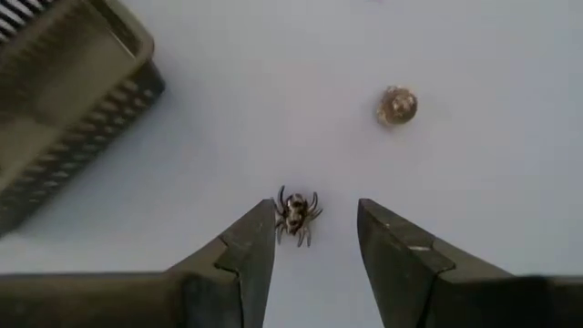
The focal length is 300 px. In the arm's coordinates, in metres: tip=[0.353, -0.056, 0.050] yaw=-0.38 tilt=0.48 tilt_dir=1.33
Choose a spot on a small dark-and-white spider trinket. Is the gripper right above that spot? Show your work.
Small dark-and-white spider trinket: pixel (295, 214)
Where the gripper would land: (315, 209)
Error right in the picture ≈ -0.011 m
Error up in the picture ≈ -0.003 m
Picture right, in the arm's axes = (cos(yaw), sin(yaw)) = (cos(-0.38), sin(-0.38)) = (0.929, -0.371)
Picture up, in the arm's axes = (-sin(yaw), cos(yaw)) = (0.371, 0.929)
Move = error right * picture right + error up * picture up = -0.011 * (0.929, -0.371) + (-0.003) * (0.371, 0.929) = (-0.011, 0.001) m
Target = tip + move = (0.353, -0.056) + (-0.011, 0.001) = (0.342, -0.055) m
Distance to move = sqrt((-0.011)^2 + 0.001^2) = 0.011 m
Lined up (within 0.02 m)? 0.011 < 0.02, so yes
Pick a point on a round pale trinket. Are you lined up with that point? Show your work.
Round pale trinket: pixel (397, 106)
Where the gripper would land: (315, 209)
Error right in the picture ≈ 0.043 m
Error up in the picture ≈ 0.054 m
Picture right, in the arm's axes = (cos(yaw), sin(yaw)) = (cos(-0.38), sin(-0.38)) = (0.929, -0.371)
Picture up, in the arm's axes = (-sin(yaw), cos(yaw)) = (0.371, 0.929)
Move = error right * picture right + error up * picture up = 0.043 * (0.929, -0.371) + 0.054 * (0.371, 0.929) = (0.060, 0.034) m
Target = tip + move = (0.353, -0.056) + (0.060, 0.034) = (0.413, -0.022) m
Distance to move = sqrt(0.060^2 + 0.034^2) = 0.069 m
Lined up (within 0.02 m)? 0.069 >= 0.02, so no
